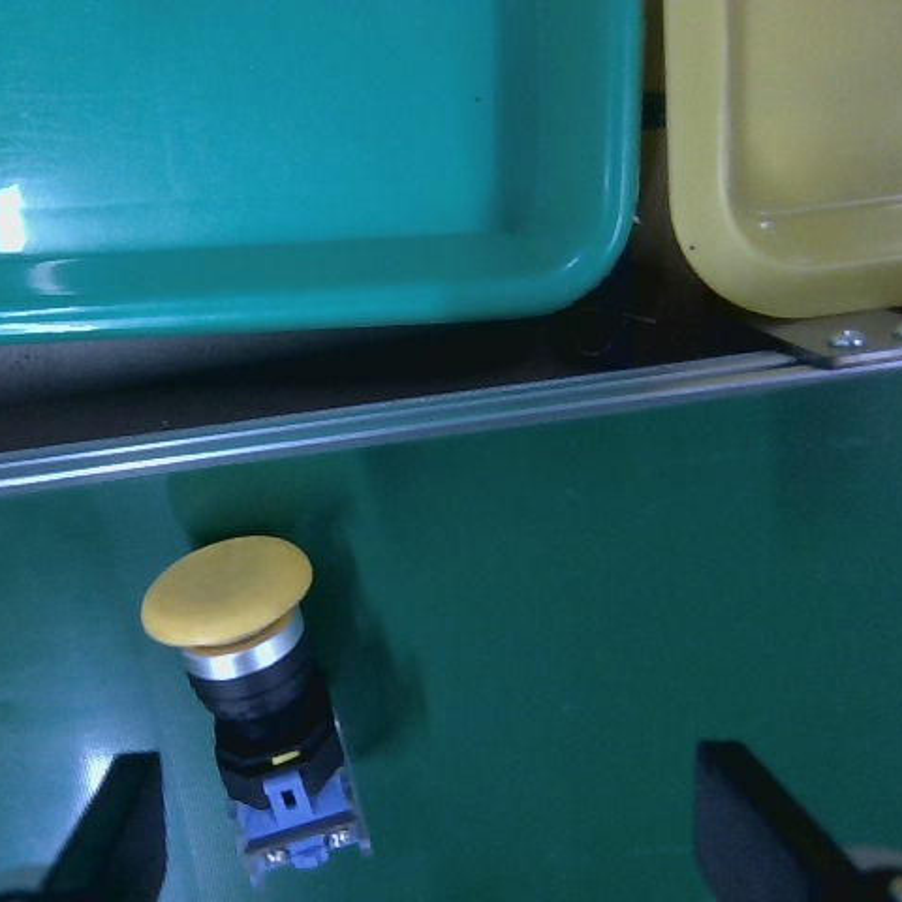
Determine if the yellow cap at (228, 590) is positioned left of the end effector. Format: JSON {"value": true}
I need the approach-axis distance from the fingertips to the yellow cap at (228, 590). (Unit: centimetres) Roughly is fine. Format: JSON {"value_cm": 4}
